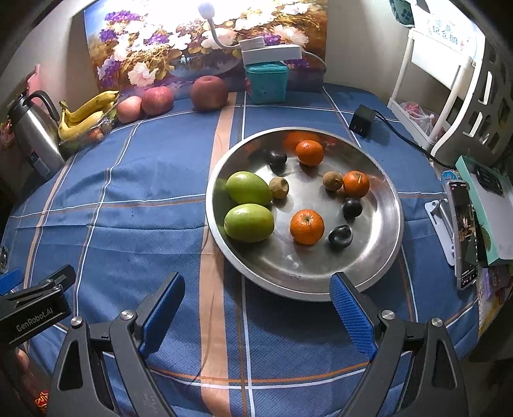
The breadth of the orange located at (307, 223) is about 1.4 inches.
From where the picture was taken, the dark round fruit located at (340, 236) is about 7.6 inches away.
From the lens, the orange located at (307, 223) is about 7.5 inches away.
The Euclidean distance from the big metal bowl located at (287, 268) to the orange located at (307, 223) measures 2.0 inches.
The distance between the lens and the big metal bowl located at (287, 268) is 7.8 inches.
